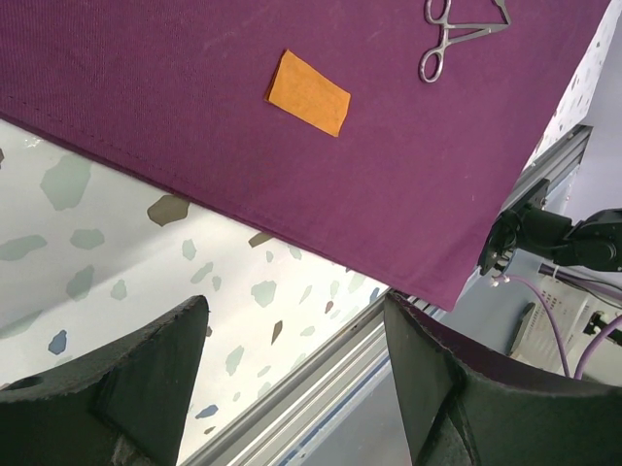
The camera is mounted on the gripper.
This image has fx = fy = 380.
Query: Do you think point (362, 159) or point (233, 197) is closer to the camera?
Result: Of point (362, 159) and point (233, 197), the lower depth value goes to point (233, 197).
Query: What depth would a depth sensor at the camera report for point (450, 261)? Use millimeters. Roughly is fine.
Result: The distance from the camera to point (450, 261) comes out to 426 mm.
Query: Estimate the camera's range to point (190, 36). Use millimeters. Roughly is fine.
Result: The depth at point (190, 36) is 143 mm.
